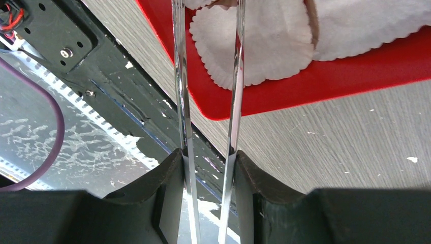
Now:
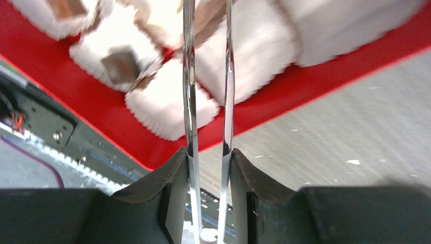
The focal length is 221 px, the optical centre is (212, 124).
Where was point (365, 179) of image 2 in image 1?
[412, 180]
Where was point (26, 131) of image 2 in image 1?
[17, 39]
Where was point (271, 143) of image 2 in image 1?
[336, 120]
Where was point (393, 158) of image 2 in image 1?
out of view
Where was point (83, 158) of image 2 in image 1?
[89, 93]
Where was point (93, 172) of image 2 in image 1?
[95, 114]
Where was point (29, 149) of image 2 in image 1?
[16, 64]
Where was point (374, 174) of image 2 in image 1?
[425, 176]
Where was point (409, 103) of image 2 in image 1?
out of view
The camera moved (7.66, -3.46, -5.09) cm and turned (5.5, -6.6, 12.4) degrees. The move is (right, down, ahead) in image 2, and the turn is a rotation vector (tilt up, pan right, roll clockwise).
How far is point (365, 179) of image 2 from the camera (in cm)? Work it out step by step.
In image 1: (412, 180)
Lens distortion: small
Corrected for the turn = (412, 180) rotated by (-5.5, 6.6, -12.4) degrees = (481, 157)
Parallax in x = 481 − 365 = 116 px
Pixels from centre = 481 − 212 = 269 px
Depth = (focal length × move right − pixels from centre × move ahead) / parallax = (221 × 7.66 − 269 × (-5.09)) / 116 = (1692.86 − (-1369.21)) / 116 = 3062.07 / 116 = 26.4 cm
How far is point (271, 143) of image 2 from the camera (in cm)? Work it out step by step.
In image 1: (336, 120)
Lens distortion: small
Corrected for the turn = (336, 120) rotated by (-5.5, 6.6, -12.4) degrees = (370, 110)
Parallax in x = 370 − 271 = 99 px
Pixels from centre = 370 − 212 = 158 px
Depth = (focal length × move right − pixels from centre × move ahead) / parallax = (221 × 7.66 − 158 × (-5.09)) / 99 = (1692.86 − (-804.22)) / 99 = 2497.08 / 99 = 25.2 cm
